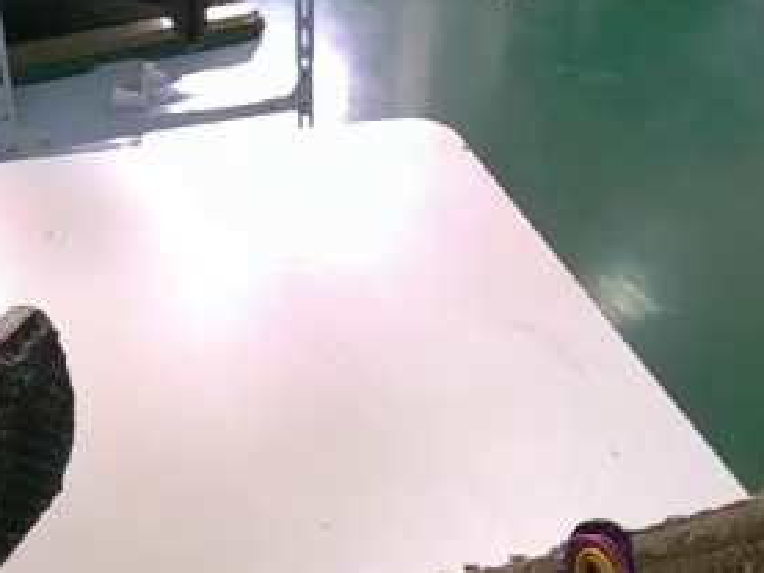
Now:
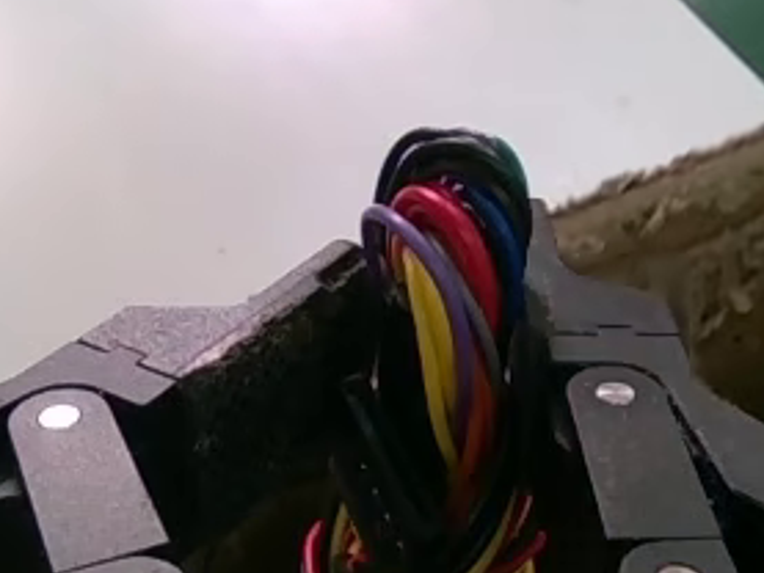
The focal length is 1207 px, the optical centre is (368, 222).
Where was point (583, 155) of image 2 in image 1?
[584, 485]
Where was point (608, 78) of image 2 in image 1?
[603, 430]
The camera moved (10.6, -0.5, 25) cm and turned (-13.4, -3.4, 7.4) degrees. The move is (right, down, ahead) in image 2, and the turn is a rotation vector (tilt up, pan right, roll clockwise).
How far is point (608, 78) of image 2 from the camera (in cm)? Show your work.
Match in image 1: (603, 430)
Lens distortion: small
Without the rotation = (603, 430) rotated by (13.4, 3.4, -7.4) degrees = (683, 110)
Shift in x = 683 - 608 = 75 px
Pixels from centre = 683 - 368 = 315 px
Depth = (focal length * move right - pixels from centre * move ahead) / shift = (1207 * 10.6 - 315 * 25) / 75 = (12794.2 - 7875) / 75 = 4919.2 / 75 = 65.6 cm
